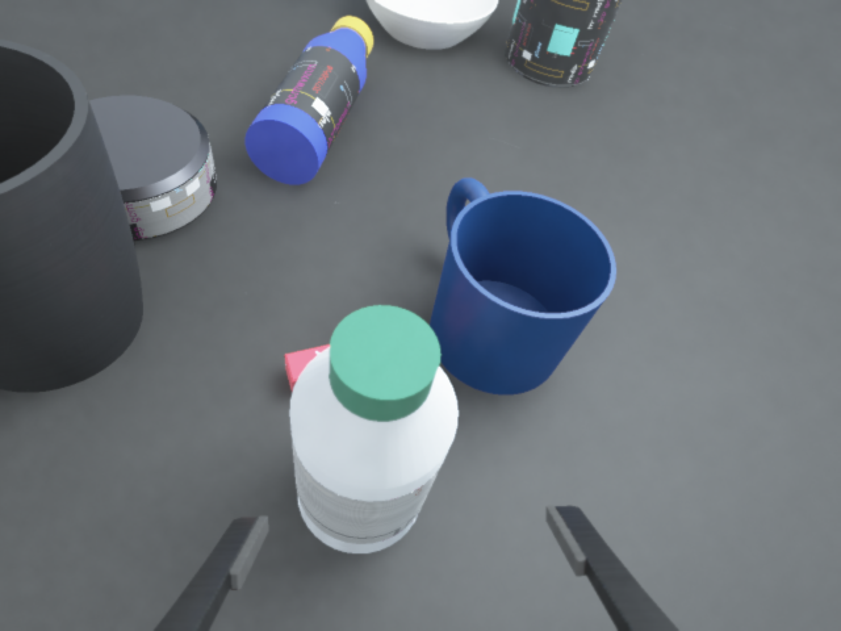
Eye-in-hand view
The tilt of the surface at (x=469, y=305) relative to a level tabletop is 89 deg.
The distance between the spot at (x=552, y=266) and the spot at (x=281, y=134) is 164 mm.
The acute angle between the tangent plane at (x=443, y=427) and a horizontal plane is 58 deg.
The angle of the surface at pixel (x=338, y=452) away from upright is 32 deg.
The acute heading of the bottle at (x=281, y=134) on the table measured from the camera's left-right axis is 77 deg.
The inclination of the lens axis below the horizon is 53 deg.
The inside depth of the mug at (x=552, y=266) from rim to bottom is 62 mm.
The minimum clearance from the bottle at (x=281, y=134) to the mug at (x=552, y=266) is 80 mm.
